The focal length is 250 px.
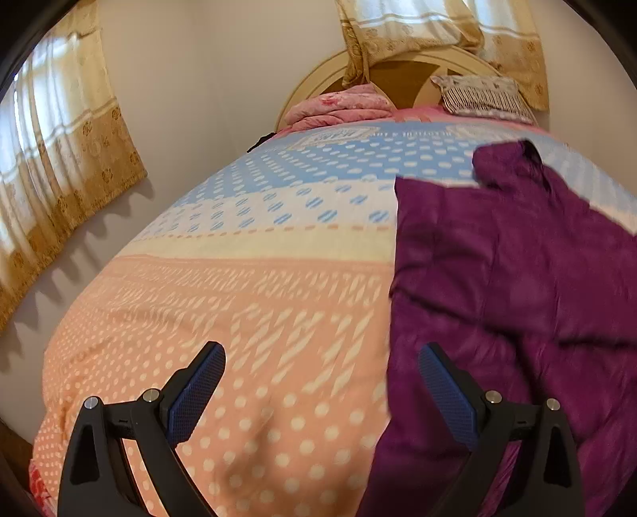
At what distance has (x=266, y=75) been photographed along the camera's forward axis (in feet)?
4.508

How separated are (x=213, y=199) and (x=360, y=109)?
92.8 cm

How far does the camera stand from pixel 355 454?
121 mm

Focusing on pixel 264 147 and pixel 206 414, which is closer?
pixel 206 414

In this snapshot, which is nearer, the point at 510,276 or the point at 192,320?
the point at 510,276

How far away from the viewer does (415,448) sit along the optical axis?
10.5 cm

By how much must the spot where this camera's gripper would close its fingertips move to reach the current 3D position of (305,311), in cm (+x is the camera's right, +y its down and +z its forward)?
(-1.4, -0.1, 9.2)

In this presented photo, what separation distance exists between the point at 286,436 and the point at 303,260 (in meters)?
0.189

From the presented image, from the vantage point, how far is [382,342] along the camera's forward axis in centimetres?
18.2

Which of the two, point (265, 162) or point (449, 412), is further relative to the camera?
point (265, 162)

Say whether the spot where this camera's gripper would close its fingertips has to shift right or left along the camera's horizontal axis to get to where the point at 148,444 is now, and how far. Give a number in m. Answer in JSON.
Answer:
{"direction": "left", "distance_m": 0.045}

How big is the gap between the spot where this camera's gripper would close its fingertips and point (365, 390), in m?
0.060

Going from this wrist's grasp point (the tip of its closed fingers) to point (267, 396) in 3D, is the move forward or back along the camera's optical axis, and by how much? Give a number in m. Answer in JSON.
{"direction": "forward", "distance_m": 0.034}

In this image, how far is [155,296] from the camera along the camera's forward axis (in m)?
0.295

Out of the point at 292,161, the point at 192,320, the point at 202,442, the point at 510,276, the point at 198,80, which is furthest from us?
the point at 198,80

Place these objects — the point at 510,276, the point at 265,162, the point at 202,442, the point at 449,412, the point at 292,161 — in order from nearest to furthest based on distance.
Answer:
1. the point at 449,412
2. the point at 202,442
3. the point at 510,276
4. the point at 292,161
5. the point at 265,162

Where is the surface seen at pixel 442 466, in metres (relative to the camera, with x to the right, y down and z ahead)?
(0.067, 0.106, 0.091)

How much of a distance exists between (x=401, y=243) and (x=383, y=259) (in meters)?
0.040

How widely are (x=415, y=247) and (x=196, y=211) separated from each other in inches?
19.92

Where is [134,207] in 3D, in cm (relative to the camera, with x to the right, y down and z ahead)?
(-115.8, -41.5, 115.3)

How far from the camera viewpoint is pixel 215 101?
1564 millimetres

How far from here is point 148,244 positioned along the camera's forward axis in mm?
458

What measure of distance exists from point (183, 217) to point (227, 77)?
1805 millimetres

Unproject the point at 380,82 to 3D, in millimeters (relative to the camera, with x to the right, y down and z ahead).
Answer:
(386, -1238, 1194)

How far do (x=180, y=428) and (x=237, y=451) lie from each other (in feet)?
0.337

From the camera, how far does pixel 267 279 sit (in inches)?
10.60

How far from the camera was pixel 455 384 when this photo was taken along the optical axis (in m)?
0.072
